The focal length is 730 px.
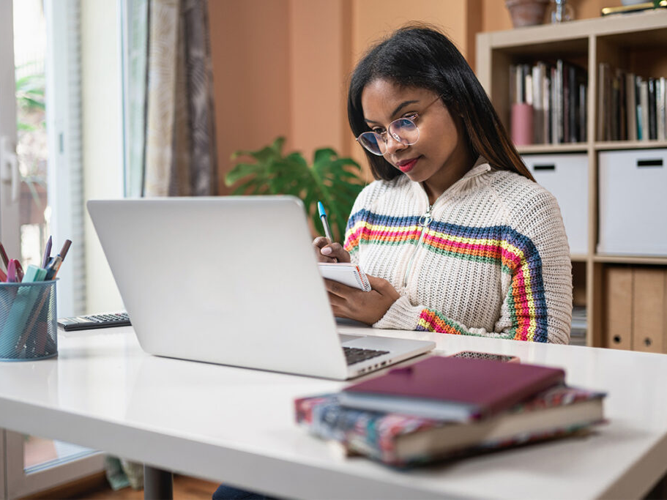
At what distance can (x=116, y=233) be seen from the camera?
892 mm

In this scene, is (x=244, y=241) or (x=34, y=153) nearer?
(x=244, y=241)

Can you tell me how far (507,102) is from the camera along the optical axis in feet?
8.66

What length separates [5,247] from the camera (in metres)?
2.18

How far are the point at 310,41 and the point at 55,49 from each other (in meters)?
1.15

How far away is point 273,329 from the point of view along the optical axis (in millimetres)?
814

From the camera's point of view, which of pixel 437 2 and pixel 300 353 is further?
pixel 437 2

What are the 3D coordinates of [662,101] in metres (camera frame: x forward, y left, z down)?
(2.34, -1.05, -0.47)

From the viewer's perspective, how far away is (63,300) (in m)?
2.49

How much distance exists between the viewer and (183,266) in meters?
0.84

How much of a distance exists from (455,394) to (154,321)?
1.59ft

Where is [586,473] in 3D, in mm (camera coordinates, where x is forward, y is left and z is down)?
(545, -188, 166)

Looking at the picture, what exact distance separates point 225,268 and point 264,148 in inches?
75.1

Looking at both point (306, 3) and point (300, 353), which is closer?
point (300, 353)

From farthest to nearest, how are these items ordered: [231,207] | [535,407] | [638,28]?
1. [638,28]
2. [231,207]
3. [535,407]

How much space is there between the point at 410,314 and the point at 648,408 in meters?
0.55

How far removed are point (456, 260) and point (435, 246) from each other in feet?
0.19

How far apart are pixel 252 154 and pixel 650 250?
140cm

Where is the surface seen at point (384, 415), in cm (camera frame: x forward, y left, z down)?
(56, -4, 13)

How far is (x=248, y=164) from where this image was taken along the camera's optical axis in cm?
264

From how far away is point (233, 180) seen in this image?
261 centimetres

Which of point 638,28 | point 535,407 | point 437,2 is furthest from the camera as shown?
point 437,2

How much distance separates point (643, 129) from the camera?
2379mm
